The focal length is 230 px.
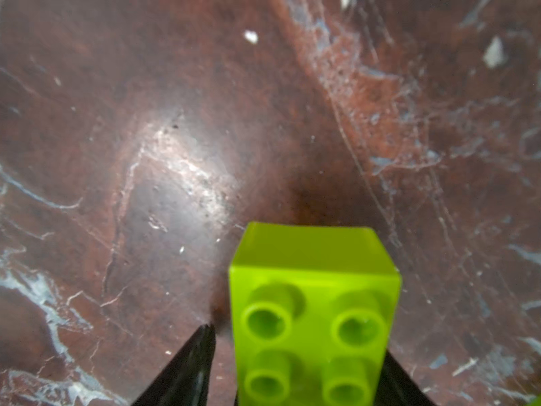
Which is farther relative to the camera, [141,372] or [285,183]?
[141,372]

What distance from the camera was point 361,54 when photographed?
0.06 metres

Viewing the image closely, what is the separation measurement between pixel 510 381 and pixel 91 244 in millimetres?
184

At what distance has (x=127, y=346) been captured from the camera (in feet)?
0.37

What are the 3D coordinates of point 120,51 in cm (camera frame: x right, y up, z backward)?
(-4.4, 4.1, -6.9)

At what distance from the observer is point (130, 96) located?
7.3cm

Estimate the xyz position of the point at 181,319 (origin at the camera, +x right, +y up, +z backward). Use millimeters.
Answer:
(-39, -48, -103)

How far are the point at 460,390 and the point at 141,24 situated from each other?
7.00 inches

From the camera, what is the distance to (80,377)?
126mm

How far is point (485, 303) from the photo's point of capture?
0.267ft

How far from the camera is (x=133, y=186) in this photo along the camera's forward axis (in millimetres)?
84

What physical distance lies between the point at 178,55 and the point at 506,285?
0.432 feet

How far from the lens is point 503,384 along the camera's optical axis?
0.307ft

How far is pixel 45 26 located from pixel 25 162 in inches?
1.72

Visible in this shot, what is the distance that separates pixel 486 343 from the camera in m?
0.09

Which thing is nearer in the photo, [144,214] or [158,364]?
[144,214]

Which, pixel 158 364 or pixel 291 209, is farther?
pixel 158 364

